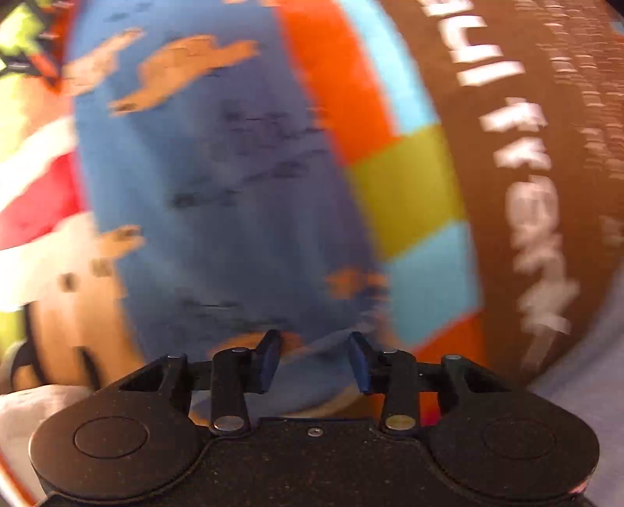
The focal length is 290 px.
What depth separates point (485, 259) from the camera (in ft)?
0.601

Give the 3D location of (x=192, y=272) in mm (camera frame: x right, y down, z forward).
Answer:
(-71, 2, 159)

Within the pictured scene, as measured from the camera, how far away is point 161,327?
16.0 cm

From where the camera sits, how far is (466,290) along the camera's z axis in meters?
0.184

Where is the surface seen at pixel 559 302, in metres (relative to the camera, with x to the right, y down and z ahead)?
(0.219, 0.031, 0.195)

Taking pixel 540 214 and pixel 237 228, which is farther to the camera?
pixel 540 214

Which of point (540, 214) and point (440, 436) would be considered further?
point (540, 214)

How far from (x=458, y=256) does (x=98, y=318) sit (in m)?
0.249

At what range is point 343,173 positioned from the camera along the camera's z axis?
16.5 centimetres

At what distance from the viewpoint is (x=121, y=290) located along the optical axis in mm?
157

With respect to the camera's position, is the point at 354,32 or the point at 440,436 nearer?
the point at 440,436

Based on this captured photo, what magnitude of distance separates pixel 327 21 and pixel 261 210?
0.149 metres

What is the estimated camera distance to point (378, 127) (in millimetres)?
166

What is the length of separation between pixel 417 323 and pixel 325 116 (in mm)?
144

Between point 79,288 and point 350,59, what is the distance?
0.794 feet

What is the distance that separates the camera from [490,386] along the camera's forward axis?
69mm

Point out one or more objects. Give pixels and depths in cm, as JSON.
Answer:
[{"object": "pants", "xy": [234, 175], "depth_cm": 15.6}]

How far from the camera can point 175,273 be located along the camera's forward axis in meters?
0.158
